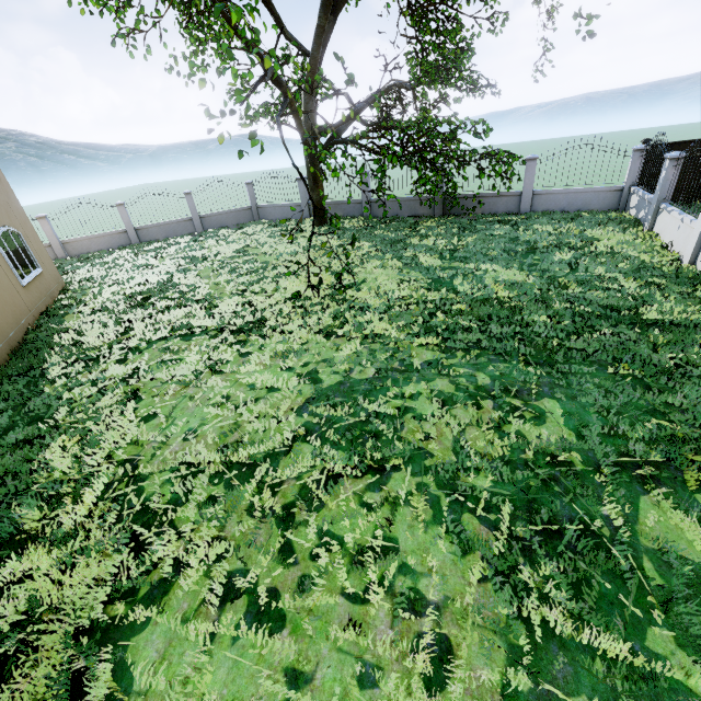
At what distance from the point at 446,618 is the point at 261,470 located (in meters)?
2.84

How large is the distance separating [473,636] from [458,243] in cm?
1214

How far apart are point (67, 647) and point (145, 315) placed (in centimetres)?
874

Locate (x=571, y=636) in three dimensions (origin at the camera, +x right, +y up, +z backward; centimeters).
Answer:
(191, -248, -304)

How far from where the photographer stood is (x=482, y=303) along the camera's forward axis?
843 cm

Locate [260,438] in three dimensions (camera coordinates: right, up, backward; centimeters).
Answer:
(-144, -141, -559)

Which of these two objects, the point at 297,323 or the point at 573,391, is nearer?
the point at 573,391

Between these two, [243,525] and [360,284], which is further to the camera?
[360,284]

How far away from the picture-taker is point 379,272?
11.2 m

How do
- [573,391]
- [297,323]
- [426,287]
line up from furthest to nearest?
[426,287] > [297,323] > [573,391]

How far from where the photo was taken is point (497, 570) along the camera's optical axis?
3584 mm

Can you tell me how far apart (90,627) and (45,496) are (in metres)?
2.19

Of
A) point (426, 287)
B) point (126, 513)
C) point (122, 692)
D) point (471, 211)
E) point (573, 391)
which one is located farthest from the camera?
point (471, 211)

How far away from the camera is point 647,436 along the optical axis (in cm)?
468

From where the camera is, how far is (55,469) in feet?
17.7

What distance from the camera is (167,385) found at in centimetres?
719

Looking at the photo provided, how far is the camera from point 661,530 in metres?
3.71

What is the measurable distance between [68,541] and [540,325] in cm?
866

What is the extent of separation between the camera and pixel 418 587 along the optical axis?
139 inches

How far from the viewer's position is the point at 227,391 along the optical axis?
6742 mm

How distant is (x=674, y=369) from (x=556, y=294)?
3.21 m

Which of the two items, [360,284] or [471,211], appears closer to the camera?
[360,284]

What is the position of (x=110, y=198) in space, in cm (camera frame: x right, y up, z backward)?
(-4053, 2558, -5909)
